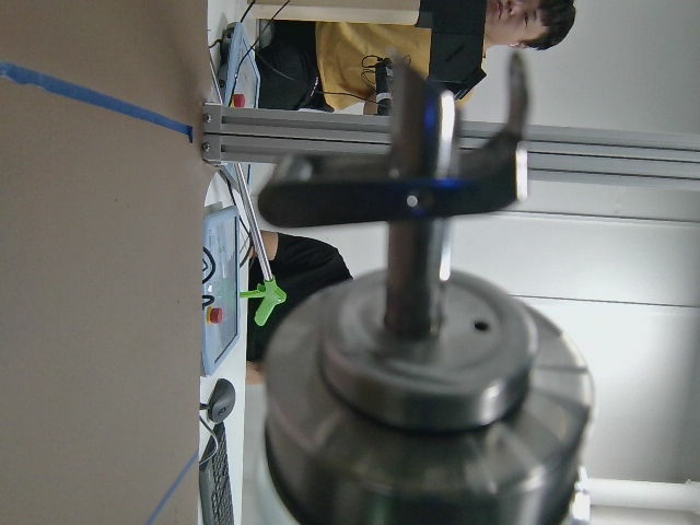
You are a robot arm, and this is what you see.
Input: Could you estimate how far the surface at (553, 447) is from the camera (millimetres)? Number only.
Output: 127
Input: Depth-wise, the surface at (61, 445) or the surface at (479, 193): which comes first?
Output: surface at (479, 193)
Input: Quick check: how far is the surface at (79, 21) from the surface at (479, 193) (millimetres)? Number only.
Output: 331
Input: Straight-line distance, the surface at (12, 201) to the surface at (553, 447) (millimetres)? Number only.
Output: 300
